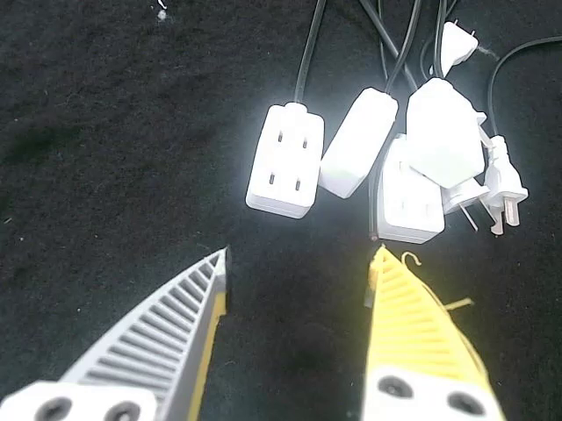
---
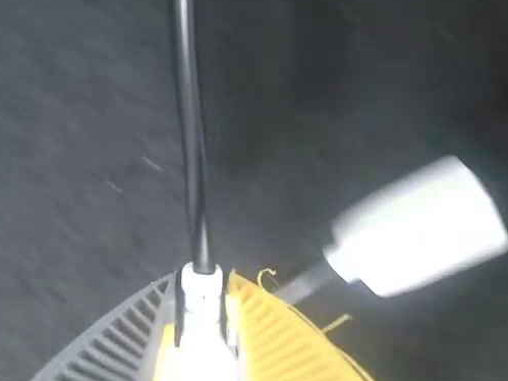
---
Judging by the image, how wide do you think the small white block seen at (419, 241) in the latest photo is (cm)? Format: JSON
{"estimate_cm": 6}

